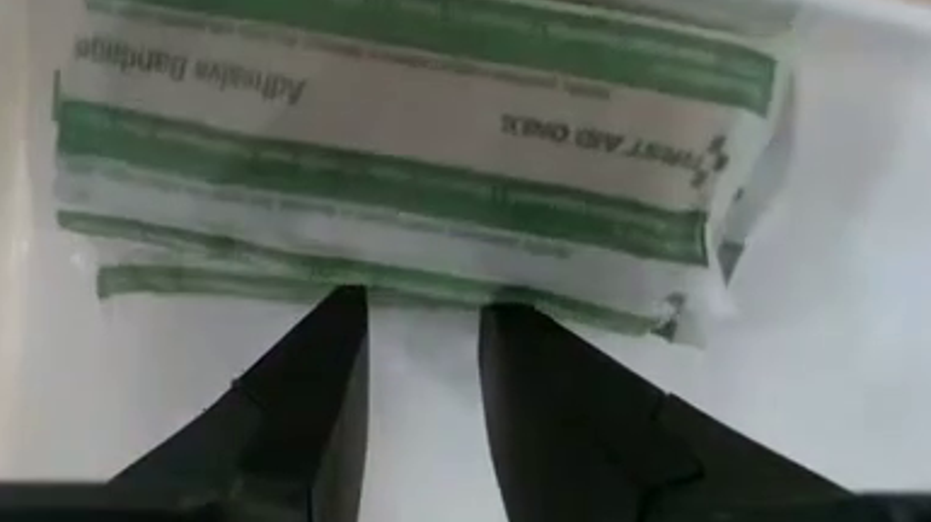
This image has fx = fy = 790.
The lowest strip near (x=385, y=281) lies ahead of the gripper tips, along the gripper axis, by 0.4 in.
